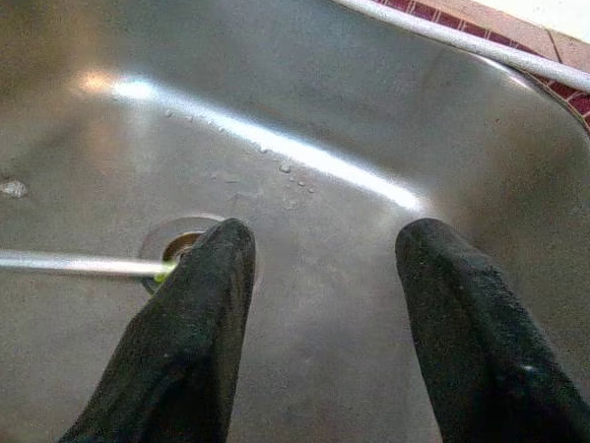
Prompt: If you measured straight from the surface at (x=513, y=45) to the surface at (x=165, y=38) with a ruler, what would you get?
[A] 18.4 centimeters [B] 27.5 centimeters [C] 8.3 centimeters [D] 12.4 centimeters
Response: [B]

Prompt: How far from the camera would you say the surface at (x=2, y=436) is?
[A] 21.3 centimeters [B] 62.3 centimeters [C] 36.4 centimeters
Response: [A]

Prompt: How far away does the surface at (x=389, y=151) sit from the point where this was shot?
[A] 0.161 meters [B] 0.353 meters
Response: [B]

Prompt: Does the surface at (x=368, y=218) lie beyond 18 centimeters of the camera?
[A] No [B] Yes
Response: [B]

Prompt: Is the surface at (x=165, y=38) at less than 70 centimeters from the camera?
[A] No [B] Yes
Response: [B]

